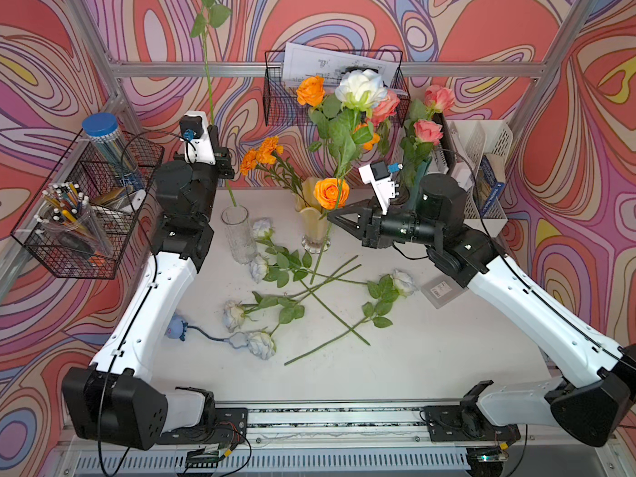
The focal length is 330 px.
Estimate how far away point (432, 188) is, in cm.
50.7
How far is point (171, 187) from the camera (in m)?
0.49
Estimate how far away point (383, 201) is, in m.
0.56
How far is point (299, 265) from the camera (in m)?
1.00
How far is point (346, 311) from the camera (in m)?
0.93
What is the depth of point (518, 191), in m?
1.07
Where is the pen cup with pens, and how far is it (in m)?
(70, 220), 0.604 m
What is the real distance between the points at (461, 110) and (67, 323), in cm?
121.9
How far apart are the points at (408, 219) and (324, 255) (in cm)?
50.3
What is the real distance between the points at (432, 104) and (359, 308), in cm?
57.5
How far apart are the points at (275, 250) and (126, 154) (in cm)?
46.9
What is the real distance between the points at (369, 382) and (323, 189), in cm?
50.7
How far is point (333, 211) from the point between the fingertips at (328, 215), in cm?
1.6
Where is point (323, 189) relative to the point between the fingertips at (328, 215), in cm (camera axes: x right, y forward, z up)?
-0.8, 4.0, 5.3
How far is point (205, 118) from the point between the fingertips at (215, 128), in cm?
10.3
